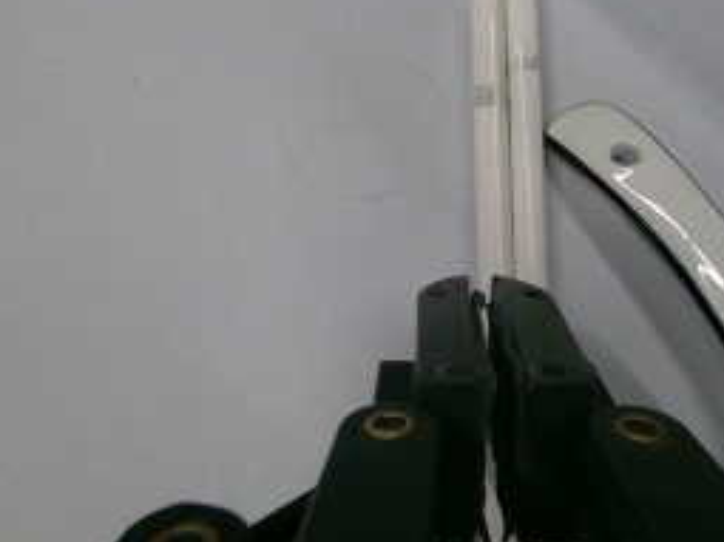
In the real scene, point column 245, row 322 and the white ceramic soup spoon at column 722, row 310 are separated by 4 inches, point to point.
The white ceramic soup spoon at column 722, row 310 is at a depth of 4 inches.
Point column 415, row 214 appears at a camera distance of 5 inches.
